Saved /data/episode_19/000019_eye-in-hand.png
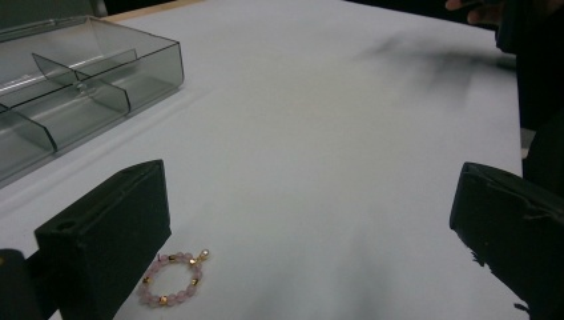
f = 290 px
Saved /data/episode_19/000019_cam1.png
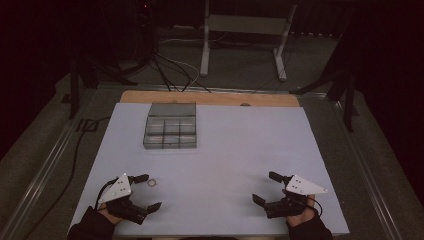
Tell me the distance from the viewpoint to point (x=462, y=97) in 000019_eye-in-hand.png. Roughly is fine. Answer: 305 millimetres
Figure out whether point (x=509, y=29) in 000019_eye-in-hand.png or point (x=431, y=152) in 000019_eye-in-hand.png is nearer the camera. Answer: Point (x=431, y=152) in 000019_eye-in-hand.png
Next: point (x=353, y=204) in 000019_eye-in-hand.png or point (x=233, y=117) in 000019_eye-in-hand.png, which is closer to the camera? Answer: Point (x=353, y=204) in 000019_eye-in-hand.png
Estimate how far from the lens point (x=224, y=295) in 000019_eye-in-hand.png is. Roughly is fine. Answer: 137 millimetres
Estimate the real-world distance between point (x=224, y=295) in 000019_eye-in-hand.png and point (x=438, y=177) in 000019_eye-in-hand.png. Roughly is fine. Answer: 166 millimetres
